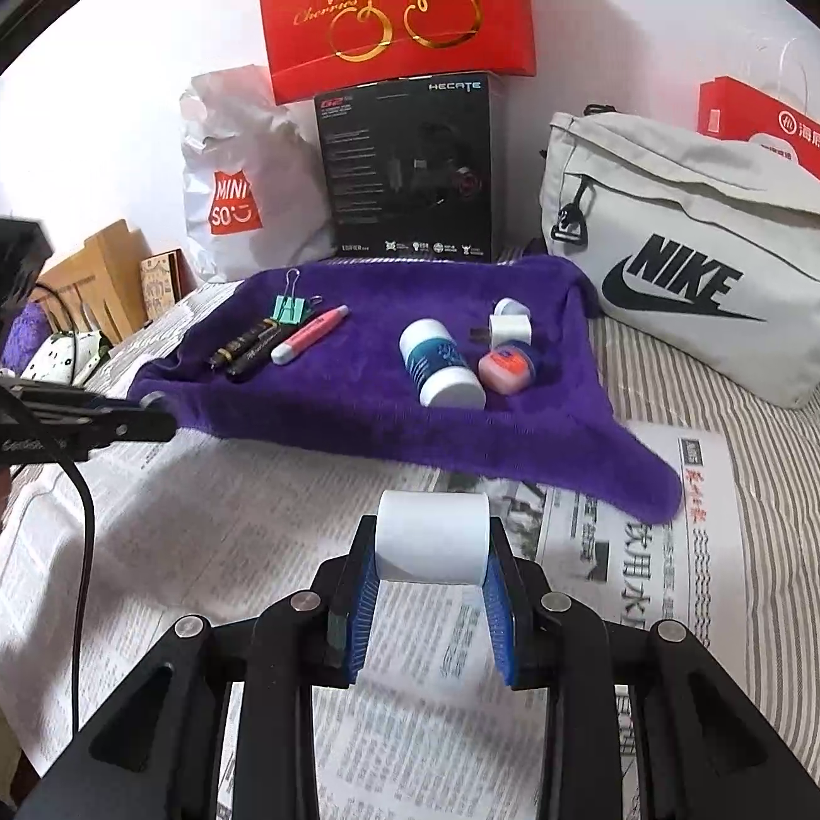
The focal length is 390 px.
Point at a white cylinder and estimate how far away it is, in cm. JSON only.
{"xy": [428, 536], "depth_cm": 10.3}
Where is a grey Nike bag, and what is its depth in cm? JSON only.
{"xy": [715, 246], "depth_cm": 21.3}
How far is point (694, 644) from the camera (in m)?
0.058
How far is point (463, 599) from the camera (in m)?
0.161
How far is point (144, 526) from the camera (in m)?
0.192
